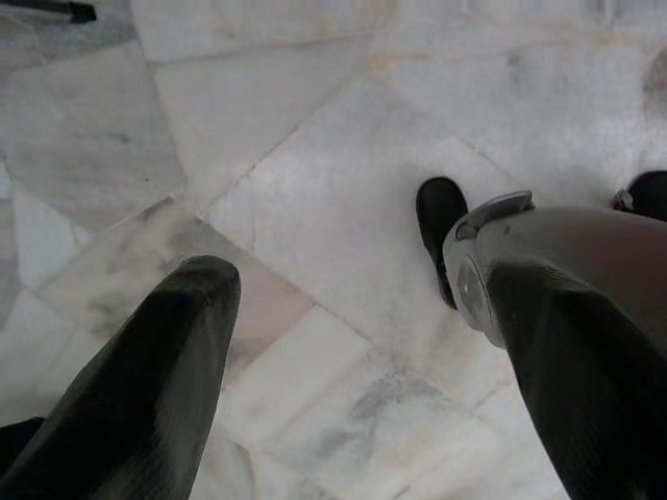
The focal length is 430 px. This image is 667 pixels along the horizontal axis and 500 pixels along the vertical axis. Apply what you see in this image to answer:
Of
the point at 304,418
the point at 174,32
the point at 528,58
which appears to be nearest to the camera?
the point at 528,58

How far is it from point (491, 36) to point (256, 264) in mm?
466

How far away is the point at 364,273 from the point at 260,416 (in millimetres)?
313

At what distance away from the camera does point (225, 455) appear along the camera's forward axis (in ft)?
2.43

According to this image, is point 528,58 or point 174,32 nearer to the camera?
point 528,58

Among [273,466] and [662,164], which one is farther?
[273,466]

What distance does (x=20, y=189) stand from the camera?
70.5 cm

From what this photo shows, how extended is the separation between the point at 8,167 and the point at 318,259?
552 mm

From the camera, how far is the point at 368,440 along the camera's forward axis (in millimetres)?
690

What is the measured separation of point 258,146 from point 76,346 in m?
0.50

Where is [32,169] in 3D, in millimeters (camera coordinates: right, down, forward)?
(-508, -132, 694)

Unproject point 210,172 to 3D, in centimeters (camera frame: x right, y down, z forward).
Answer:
(-19.5, -11.7, 64.4)

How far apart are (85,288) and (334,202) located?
46.3 centimetres

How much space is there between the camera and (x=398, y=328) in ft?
2.12

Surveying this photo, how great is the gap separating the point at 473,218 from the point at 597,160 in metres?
0.30

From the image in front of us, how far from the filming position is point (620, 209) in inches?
22.44

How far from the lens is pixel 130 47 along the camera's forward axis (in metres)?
0.63

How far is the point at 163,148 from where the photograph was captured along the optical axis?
0.65 metres

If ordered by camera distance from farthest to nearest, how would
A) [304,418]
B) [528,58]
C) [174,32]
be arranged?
[304,418] > [174,32] > [528,58]

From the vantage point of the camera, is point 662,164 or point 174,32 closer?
point 662,164

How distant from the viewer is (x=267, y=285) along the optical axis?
0.66 metres

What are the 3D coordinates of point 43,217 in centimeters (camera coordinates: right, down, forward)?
(-50.1, -5.2, 70.8)

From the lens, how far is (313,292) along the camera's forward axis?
2.145 feet
